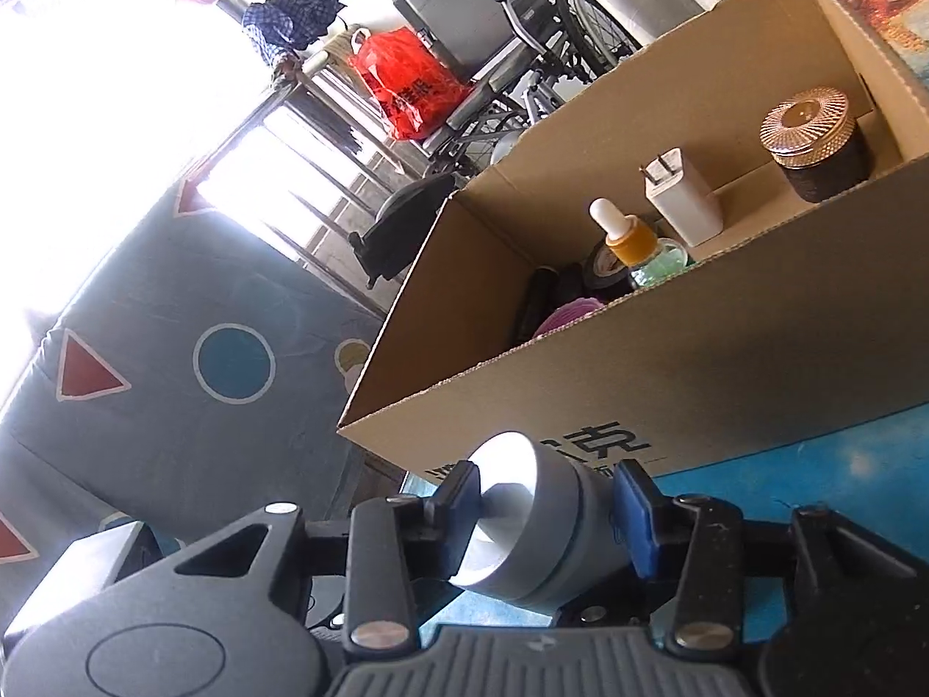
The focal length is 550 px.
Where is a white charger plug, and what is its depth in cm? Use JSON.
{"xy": [675, 190], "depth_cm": 31.5}
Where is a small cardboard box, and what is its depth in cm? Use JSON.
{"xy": [847, 309], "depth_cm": 14.4}
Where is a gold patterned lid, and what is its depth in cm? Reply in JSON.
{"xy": [811, 126], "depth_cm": 25.2}
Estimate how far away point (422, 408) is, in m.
0.245
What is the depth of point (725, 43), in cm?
27.9
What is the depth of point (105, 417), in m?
0.994
